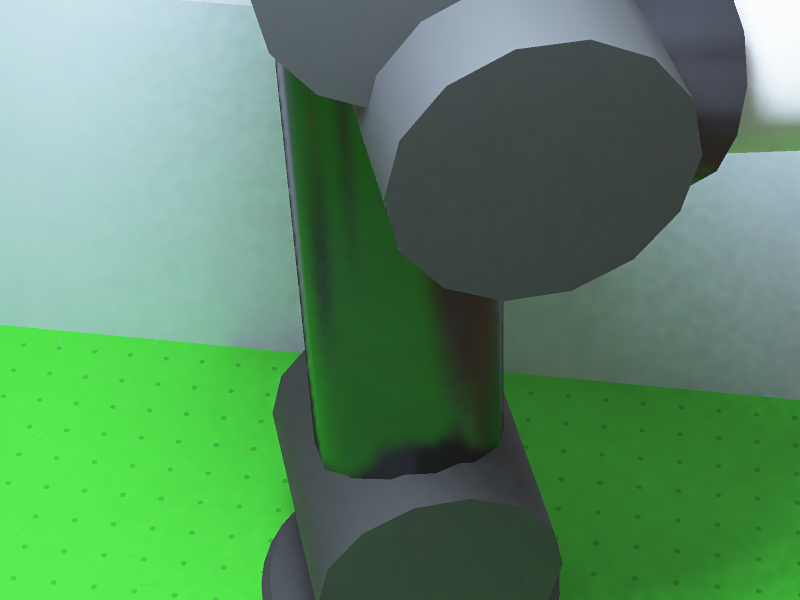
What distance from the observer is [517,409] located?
96.3 centimetres

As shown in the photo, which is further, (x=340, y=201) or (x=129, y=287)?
(x=129, y=287)

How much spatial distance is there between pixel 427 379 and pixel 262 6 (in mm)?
192

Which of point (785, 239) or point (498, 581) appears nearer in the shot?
point (498, 581)

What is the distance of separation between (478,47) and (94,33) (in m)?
0.359

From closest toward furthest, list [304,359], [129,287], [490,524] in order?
[490,524]
[304,359]
[129,287]

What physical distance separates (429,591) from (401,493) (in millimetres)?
53

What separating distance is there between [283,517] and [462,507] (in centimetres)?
19.6

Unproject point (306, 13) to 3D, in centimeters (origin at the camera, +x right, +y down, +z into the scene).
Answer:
(-2.8, -8.5, 56.4)

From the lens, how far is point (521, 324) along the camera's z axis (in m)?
0.959

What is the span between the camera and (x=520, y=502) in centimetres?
74.2

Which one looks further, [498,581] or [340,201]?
[498,581]

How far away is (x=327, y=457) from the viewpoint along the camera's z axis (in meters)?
0.758

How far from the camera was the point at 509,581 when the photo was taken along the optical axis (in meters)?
0.769

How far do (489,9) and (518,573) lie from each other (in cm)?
28.4

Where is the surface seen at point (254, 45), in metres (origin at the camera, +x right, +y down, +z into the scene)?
(-0.066, -0.116, 0.863)

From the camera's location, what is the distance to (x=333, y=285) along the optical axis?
68.0cm

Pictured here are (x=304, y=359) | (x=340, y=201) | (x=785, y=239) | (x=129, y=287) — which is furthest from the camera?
(x=129, y=287)

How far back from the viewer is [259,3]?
55.8 cm

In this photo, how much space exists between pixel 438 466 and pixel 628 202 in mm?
179

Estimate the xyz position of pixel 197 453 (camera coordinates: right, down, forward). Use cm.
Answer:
(-10.1, 7.6, 94.0)

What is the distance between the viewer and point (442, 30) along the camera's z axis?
1.863ft

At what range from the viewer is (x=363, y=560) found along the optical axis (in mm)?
740
